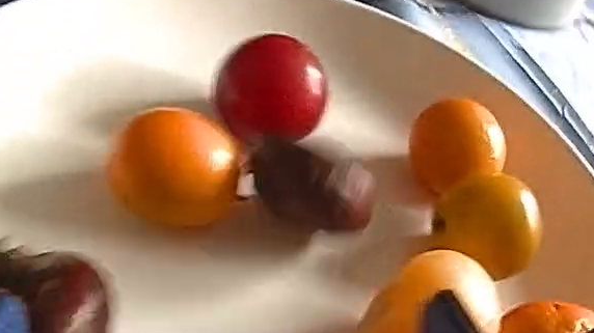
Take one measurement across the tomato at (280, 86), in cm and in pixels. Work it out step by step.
True size ≈ 4.0 cm
Edge pixels: (213, 89), (327, 84)
Apparent size = √((327 - 213)² + (89 - 84)²) = 114 px
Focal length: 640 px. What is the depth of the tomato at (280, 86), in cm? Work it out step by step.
Depth = focal length × true size / apparent size = 640 × 4.0 / 114 = 22.5 cm
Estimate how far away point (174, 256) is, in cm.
19.6
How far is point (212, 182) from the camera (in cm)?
18.6
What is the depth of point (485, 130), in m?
0.216
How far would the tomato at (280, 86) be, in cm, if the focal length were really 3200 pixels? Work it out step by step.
Depth = focal length × true size / apparent size = 3200 × 4.0 / 114 = 112.3 cm
